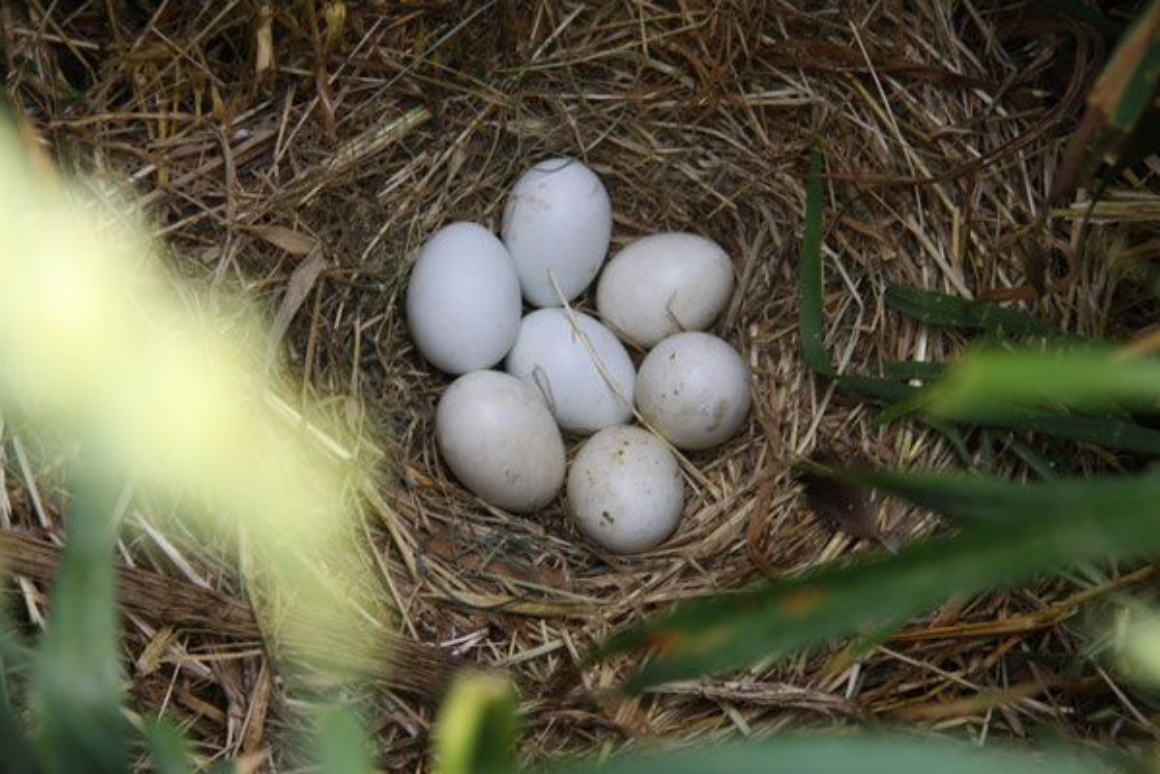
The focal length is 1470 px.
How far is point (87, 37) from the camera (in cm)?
51.3
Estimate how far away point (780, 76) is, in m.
0.561
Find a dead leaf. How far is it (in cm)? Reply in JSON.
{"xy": [294, 298], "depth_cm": 51.7}
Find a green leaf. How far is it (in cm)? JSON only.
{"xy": [812, 273], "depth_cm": 53.2}
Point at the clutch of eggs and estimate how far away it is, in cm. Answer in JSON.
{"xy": [569, 358], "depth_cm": 56.9}
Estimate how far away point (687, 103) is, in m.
0.573
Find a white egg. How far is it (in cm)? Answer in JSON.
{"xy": [463, 298], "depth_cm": 54.4}
